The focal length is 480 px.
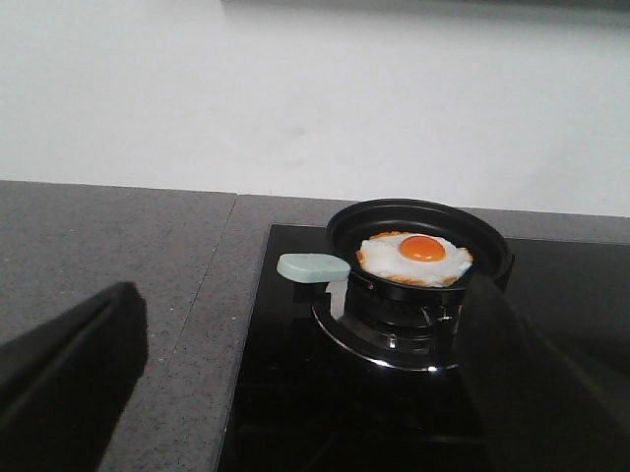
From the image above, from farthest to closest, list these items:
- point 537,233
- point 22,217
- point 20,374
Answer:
point 537,233, point 22,217, point 20,374

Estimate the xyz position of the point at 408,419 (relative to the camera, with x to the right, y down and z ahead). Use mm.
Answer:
(69, 155, 367)

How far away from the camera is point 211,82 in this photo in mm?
655

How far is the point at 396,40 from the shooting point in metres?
0.63

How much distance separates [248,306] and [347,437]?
0.585 ft

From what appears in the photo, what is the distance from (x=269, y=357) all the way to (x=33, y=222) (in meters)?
0.39

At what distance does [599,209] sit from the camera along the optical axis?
744 mm

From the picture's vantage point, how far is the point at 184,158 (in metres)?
0.71

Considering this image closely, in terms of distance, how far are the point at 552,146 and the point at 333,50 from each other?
343 mm

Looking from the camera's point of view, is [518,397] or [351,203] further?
[351,203]

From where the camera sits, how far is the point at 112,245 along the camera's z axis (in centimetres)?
57.9

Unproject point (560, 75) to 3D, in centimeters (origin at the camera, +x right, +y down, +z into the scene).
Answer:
(32.8, -18.6, 65.2)

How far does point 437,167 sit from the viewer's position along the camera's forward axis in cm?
71.3

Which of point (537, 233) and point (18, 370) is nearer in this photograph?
point (18, 370)

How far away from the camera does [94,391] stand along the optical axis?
0.08 m

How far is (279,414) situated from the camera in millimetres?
365

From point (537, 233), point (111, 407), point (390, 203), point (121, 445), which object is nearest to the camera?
point (111, 407)

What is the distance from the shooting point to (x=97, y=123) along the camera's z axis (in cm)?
68.4

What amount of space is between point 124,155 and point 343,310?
1.404ft

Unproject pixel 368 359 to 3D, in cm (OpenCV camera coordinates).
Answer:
(4.5, 12.4, 41.4)

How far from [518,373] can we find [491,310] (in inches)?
0.54

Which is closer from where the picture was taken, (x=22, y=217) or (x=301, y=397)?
(x=301, y=397)

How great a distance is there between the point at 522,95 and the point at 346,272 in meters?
0.45
